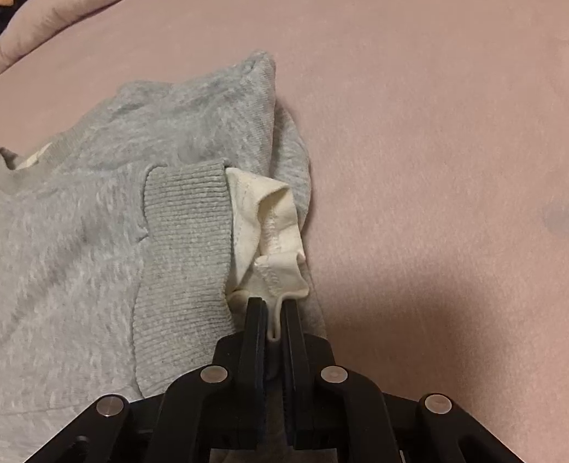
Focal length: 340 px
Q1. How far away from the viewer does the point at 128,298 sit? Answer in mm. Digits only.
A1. 130

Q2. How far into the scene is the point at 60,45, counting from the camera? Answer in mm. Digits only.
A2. 365

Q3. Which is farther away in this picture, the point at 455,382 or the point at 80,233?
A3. point at 80,233

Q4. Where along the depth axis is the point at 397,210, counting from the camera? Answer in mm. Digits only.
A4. 131

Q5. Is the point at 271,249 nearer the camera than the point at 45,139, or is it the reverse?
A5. point at 271,249

